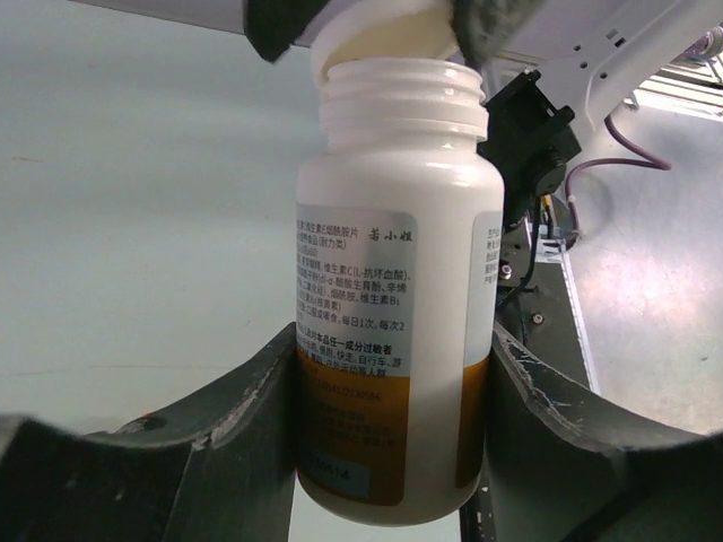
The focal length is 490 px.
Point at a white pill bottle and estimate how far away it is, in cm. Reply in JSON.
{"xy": [401, 191], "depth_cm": 9.5}
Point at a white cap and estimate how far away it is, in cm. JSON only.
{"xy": [401, 28], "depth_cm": 9.9}
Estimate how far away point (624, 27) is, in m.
0.38
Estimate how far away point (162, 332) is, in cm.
38.0
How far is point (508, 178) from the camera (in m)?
0.42
